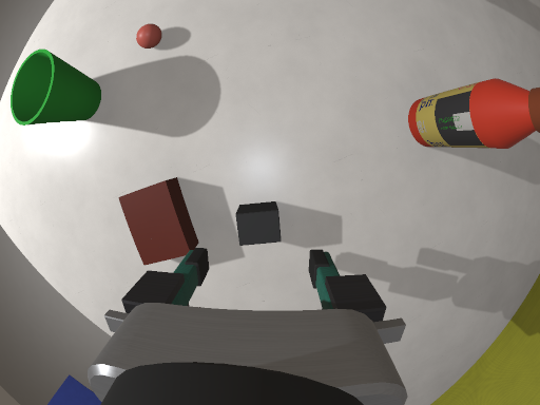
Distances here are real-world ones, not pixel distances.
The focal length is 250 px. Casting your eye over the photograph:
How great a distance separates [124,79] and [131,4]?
0.10 metres

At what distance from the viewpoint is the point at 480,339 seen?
296mm

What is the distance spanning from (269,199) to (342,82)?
134mm

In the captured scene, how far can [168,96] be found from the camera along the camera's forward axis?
210mm

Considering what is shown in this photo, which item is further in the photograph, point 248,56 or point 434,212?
point 434,212

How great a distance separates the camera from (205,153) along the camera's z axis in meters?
0.22

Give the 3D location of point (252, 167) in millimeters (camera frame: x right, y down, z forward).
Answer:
(-16, -32, 226)

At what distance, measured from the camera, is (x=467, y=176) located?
23.5 cm

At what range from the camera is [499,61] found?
0.674ft

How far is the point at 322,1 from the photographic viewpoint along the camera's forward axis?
19.5 cm

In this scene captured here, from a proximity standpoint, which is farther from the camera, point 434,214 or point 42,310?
point 42,310

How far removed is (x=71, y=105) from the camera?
6.31 inches

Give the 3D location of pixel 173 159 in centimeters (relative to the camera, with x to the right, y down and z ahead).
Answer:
(-9.2, -4.1, 22.2)

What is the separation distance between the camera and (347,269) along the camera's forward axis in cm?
24.9

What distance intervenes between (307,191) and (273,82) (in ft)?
0.35

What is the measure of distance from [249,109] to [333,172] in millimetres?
99

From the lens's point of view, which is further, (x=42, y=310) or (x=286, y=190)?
(x=42, y=310)
